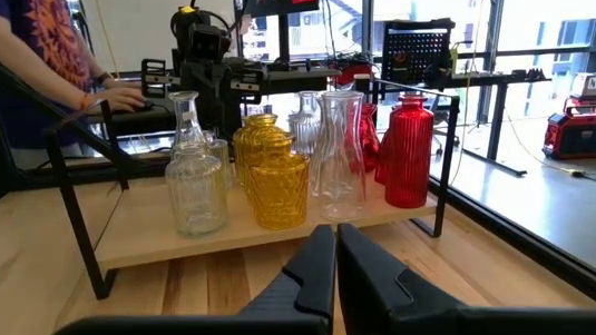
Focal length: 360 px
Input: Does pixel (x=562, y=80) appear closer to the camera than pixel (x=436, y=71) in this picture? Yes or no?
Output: No.
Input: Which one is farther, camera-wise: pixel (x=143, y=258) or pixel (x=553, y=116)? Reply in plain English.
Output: Pixel (x=553, y=116).
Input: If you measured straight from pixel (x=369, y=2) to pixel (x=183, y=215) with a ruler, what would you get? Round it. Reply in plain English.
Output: Best guess: 3.5 metres.
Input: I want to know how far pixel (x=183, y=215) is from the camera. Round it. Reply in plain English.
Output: Approximately 0.4 metres.
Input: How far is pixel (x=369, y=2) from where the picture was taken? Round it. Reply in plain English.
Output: About 3.4 metres.
